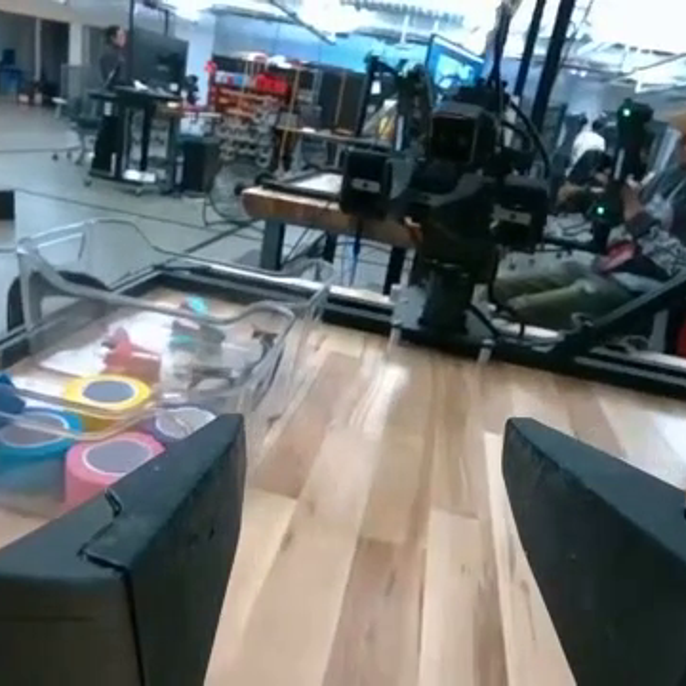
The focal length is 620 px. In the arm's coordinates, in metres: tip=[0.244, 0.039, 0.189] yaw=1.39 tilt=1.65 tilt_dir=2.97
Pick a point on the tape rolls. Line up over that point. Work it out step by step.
Tape rolls: at (100, 423)
Spot straight below the gripper: below the image
Error right in the image ≈ -0.142 m
Error up in the image ≈ 0.291 m
Image right, in the arm's axes = (cos(yaw), sin(yaw)) = (cos(1.39), sin(1.39)) = (0.180, 0.984)
Image up, in the arm's axes = (-sin(yaw), cos(yaw)) = (-0.984, 0.180)
Move = error right × image right + error up × image up = -0.142 × (0.180, 0.984) + 0.291 × (-0.984, 0.180) = (-0.312, -0.087) m
Goal = tip + move = (0.244, 0.039) + (-0.312, -0.087) = (-0.068, -0.048) m
Length of the move = √((-0.312)² + (-0.087)²) = 0.324 m
Lined up before moving (within 0.02 m)? 0.324 ≥ 0.02, so no
